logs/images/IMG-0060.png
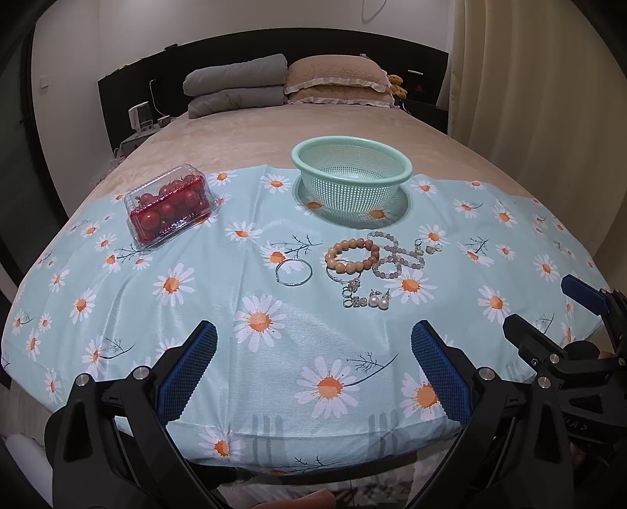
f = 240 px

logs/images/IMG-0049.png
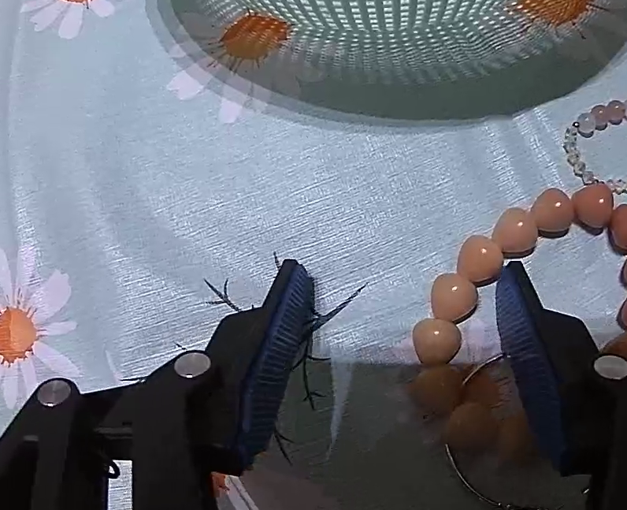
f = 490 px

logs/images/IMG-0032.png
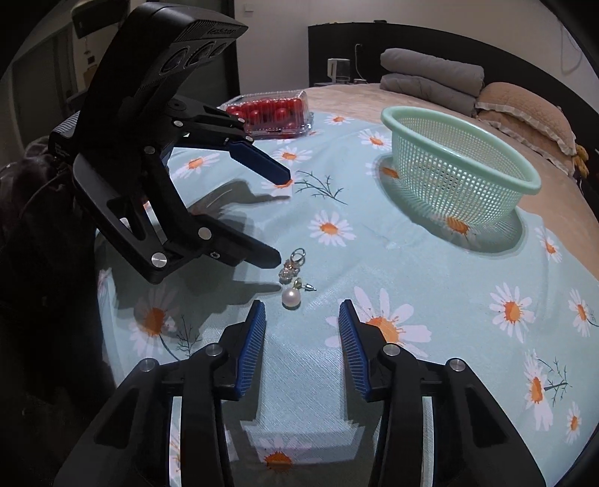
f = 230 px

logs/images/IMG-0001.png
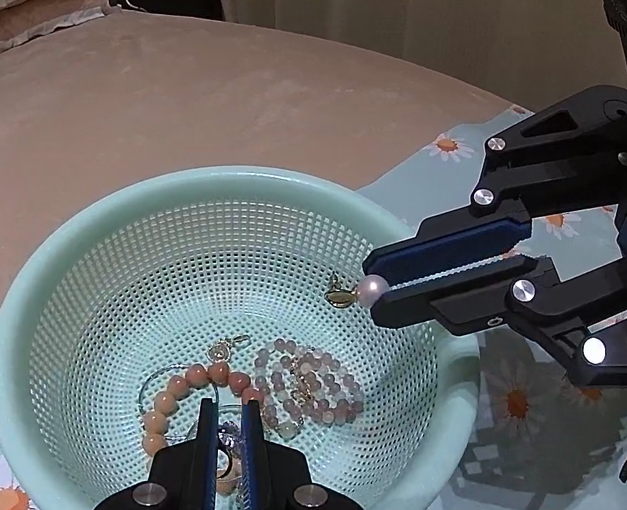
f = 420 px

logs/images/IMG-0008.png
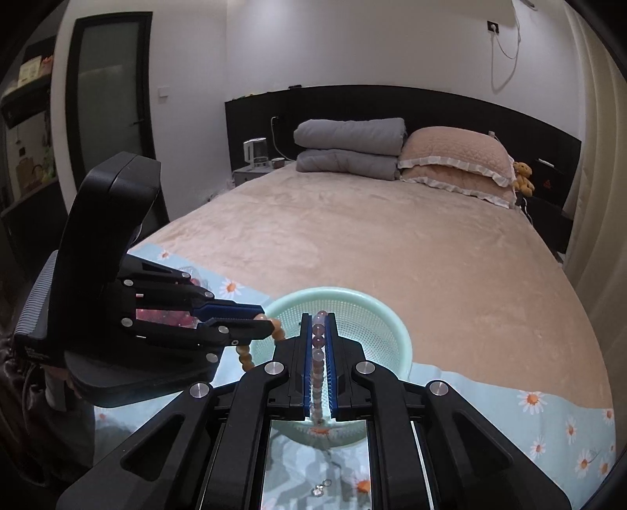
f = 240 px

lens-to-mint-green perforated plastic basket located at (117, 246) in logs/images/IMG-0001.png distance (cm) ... 21.2
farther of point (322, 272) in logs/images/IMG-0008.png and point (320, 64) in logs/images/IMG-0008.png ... point (320, 64) in logs/images/IMG-0008.png
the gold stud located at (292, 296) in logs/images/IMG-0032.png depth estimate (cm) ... 14.2
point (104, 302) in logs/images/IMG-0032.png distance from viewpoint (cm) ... 16.2
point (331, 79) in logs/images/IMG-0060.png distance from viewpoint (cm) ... 117.4
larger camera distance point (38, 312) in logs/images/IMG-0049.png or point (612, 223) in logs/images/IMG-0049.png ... point (38, 312) in logs/images/IMG-0049.png
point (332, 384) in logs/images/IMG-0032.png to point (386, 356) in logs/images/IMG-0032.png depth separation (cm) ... 3.3
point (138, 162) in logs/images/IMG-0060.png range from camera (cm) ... 65.4
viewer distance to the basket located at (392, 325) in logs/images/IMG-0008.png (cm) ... 30.4
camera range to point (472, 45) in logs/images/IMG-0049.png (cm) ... 13.6
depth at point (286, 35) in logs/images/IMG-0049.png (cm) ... 14.8
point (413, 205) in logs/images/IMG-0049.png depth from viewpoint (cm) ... 12.6
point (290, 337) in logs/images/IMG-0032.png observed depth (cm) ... 12.4
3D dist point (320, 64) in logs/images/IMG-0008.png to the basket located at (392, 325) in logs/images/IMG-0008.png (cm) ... 191.5
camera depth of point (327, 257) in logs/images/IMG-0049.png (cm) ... 12.6
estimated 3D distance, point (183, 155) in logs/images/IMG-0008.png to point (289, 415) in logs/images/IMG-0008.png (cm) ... 217.3
